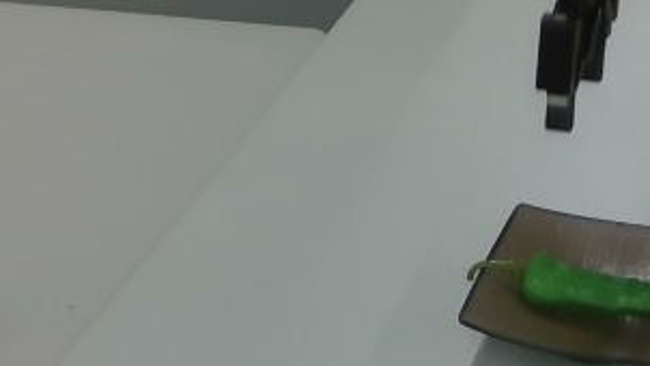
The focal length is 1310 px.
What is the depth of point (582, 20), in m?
1.000
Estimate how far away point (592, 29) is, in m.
1.012
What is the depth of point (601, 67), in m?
1.105
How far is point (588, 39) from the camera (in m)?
1.013
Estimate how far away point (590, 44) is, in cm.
101.4
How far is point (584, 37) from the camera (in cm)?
102.0
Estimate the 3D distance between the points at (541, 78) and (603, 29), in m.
0.110
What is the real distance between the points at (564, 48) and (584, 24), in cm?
3.7
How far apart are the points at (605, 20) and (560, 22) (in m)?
0.098
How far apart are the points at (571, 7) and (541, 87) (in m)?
0.064
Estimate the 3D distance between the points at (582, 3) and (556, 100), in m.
0.077
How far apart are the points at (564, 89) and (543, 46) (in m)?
0.037
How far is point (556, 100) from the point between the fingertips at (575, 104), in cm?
6.2
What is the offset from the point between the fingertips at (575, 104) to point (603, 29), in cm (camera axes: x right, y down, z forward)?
2.1, -6.0, -1.1
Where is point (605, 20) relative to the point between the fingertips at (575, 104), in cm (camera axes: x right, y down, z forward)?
1.9, -6.3, -2.8
